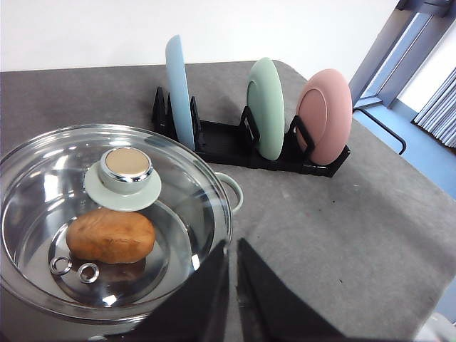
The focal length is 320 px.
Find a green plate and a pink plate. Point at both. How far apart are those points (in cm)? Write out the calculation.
Green plate: at (265, 97), depth ≈ 57.3 cm
Pink plate: at (323, 108), depth ≈ 63.1 cm
Difference across the image ≈ 11.9 cm
Depth difference = 63.1 - 57.3 = 5.8 cm
Straight-line distance = sqrt(difference across the image^2 + depth difference^2) = sqrt(11.9^2 + 5.8^2) = 13.2 cm
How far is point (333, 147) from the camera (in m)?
0.632
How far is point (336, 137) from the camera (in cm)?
61.5
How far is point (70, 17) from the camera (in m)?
0.644
